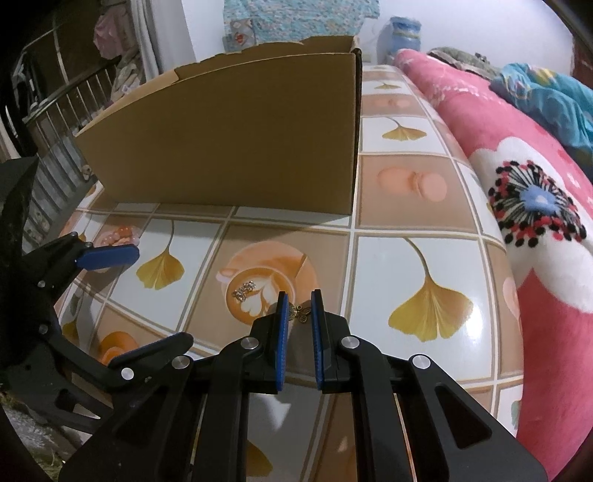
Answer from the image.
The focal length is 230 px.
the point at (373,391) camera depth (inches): 2.1
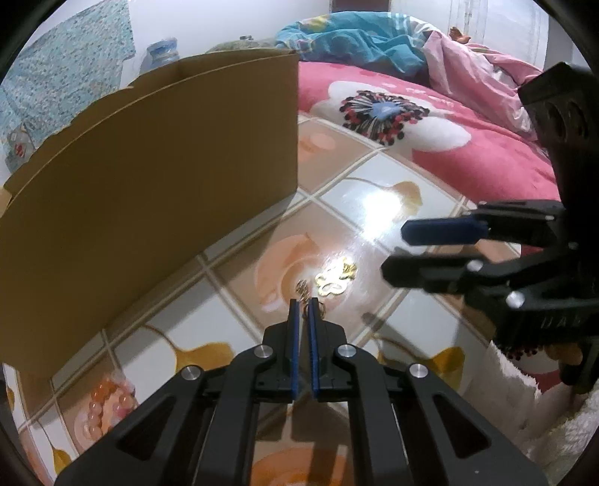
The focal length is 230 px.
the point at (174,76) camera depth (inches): 7.5
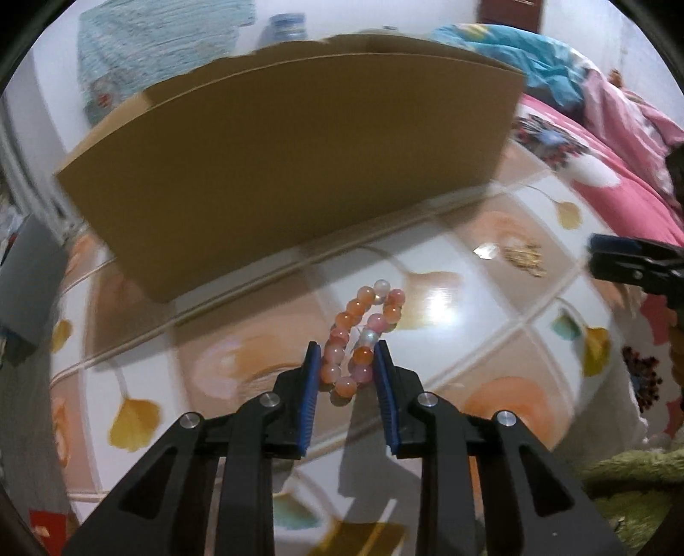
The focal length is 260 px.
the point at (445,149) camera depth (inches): 5.9
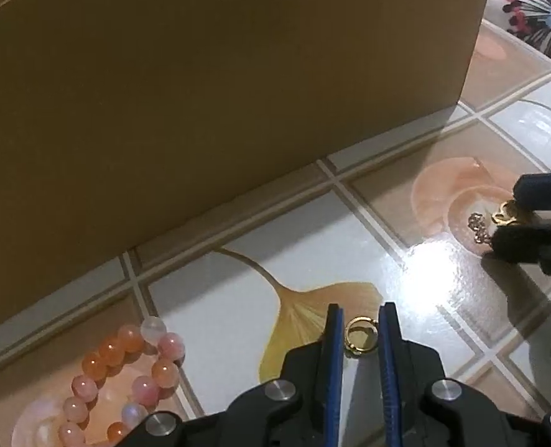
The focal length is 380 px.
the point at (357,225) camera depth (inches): 6.0
